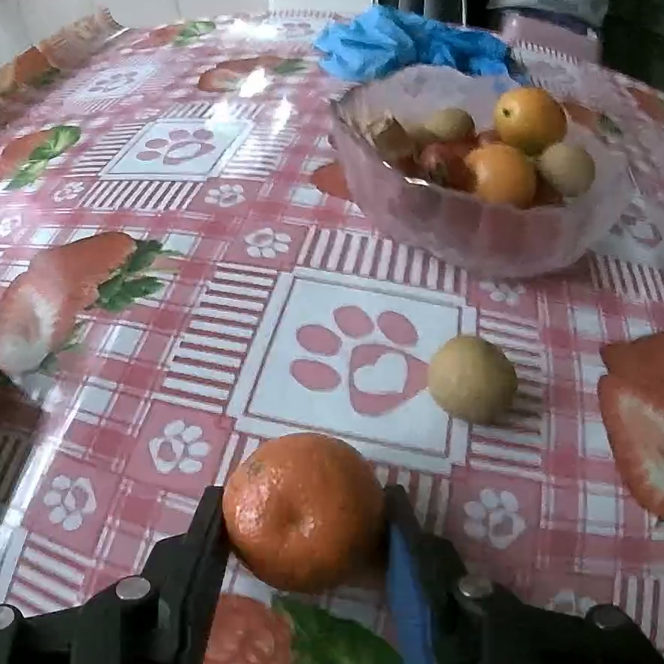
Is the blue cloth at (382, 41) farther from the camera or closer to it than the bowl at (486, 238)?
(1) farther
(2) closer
(1) farther
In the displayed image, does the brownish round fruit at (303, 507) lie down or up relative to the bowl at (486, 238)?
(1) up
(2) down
(2) down
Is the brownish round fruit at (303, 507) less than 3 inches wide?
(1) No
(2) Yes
(2) Yes
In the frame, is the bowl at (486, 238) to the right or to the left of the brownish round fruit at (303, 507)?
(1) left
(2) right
(2) right
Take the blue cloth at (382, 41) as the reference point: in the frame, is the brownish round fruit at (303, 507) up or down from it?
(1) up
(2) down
(2) down
